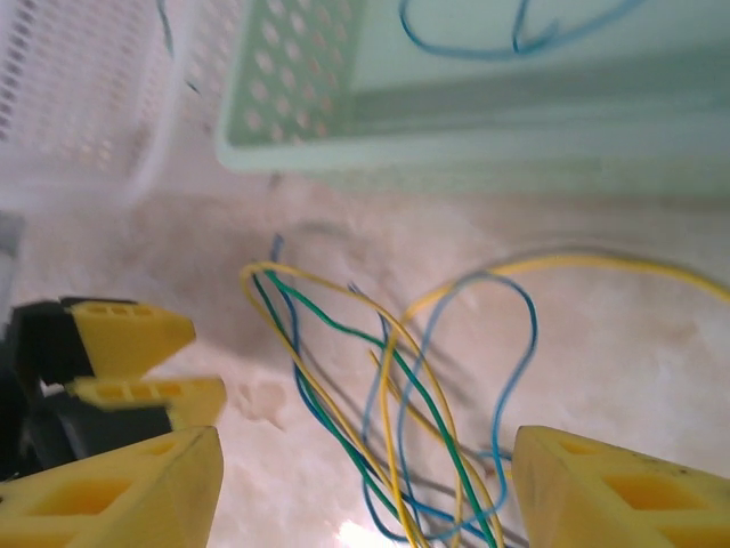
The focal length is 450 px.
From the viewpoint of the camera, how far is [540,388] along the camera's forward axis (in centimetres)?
19.3

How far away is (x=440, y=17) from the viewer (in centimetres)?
24.5

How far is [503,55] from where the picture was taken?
0.222 m

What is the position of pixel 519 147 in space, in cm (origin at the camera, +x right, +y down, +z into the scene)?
(4.4, -3.8, 12.9)

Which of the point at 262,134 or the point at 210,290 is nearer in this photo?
the point at 262,134

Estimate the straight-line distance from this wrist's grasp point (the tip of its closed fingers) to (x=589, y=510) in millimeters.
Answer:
43

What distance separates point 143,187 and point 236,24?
8.8 cm

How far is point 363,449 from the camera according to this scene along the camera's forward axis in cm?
23.1

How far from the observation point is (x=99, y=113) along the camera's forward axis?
378 millimetres

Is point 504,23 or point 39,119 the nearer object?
point 504,23

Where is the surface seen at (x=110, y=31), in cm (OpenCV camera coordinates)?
(-21.7, -21.0, 37.7)

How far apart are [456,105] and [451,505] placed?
19.6cm

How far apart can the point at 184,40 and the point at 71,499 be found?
18.3 cm

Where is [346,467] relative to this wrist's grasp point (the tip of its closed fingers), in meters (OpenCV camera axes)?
(-0.011, 0.065, 0.145)

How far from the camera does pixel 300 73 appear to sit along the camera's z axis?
0.236 metres

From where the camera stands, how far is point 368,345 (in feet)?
0.794

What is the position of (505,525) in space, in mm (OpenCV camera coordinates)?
(61, 107, 192)

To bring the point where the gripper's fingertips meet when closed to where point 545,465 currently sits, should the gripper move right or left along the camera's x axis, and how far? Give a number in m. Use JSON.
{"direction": "right", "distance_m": 0.031}

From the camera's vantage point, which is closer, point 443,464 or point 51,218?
point 443,464

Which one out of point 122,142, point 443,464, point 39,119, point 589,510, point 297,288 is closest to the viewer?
point 589,510

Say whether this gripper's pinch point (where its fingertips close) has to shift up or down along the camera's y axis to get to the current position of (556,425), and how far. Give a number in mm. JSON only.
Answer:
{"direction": "down", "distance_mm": 26}

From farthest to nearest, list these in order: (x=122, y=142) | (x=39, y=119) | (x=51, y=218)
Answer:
(x=51, y=218)
(x=122, y=142)
(x=39, y=119)

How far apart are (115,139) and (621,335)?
1.341 feet

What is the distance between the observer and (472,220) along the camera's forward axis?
0.724 ft

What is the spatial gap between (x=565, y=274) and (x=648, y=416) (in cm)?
6.3

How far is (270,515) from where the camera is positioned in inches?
10.23

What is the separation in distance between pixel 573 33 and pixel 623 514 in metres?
0.214
